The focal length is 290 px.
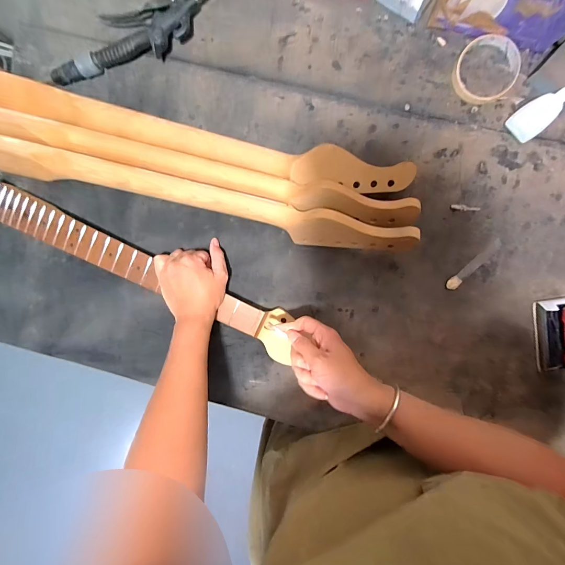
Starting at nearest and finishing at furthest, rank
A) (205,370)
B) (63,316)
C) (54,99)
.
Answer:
(205,370)
(54,99)
(63,316)

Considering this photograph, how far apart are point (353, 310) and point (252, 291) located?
0.549 feet

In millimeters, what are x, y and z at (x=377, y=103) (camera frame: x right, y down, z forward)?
(142, -267, 432)

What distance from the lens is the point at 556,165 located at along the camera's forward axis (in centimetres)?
41.7

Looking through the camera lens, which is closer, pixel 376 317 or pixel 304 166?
pixel 304 166

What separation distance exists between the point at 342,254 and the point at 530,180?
28.6 cm

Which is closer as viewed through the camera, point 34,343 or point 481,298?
point 481,298

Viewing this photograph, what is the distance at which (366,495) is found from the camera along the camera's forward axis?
1.043 feet

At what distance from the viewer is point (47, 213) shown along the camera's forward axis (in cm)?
46.2

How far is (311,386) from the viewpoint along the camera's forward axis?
36.9 centimetres

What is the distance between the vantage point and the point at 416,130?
43.0 cm

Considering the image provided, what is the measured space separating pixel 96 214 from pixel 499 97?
0.632m

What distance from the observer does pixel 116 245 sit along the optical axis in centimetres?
45.7

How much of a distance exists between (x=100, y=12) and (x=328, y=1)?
33.8cm

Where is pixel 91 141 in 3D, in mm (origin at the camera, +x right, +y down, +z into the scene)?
(-276, -203, 418)

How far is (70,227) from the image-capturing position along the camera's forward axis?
1.497 ft

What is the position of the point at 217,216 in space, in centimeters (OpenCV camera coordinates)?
(-10.4, -10.5, 46.2)

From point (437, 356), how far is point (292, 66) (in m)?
0.502

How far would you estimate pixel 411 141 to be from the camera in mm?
432

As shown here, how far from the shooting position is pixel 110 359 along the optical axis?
0.497 metres

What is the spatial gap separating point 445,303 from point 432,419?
20.2 cm

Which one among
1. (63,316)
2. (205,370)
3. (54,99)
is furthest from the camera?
(63,316)

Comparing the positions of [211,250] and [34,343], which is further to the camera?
[34,343]
